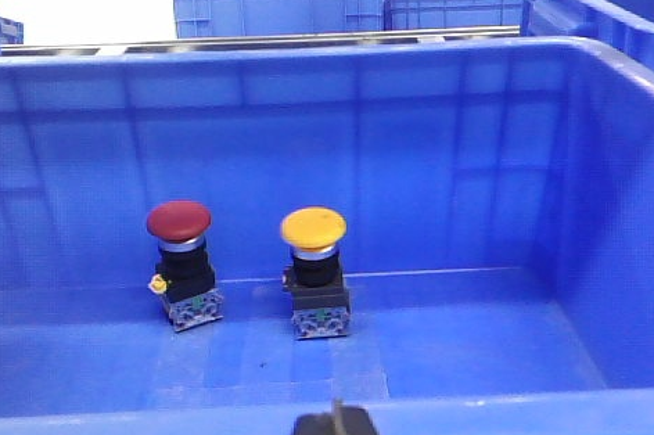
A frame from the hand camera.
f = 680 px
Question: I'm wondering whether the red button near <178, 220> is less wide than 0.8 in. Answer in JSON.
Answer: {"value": false}

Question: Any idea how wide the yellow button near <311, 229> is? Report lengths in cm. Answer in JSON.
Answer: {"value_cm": 3.7}

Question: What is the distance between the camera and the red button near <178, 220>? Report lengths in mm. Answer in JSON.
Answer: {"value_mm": 402}

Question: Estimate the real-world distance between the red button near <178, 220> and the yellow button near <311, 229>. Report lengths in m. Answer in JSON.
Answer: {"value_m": 0.080}

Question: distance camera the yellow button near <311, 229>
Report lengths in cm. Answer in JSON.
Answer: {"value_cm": 39.0}

